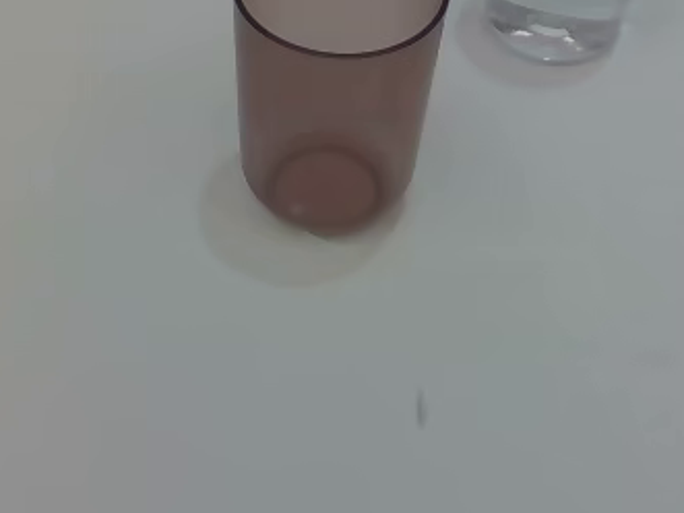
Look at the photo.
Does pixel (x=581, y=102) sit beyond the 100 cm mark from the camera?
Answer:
no
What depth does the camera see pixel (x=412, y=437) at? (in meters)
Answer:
About 0.374 m from the camera.
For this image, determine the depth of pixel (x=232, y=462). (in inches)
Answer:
I'd say 14.3 in.
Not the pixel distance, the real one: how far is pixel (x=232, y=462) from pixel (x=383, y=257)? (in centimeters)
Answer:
9.3 cm or so.
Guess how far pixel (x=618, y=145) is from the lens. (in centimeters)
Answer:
It's about 46.1 cm away.
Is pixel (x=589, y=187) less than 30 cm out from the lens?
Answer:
no
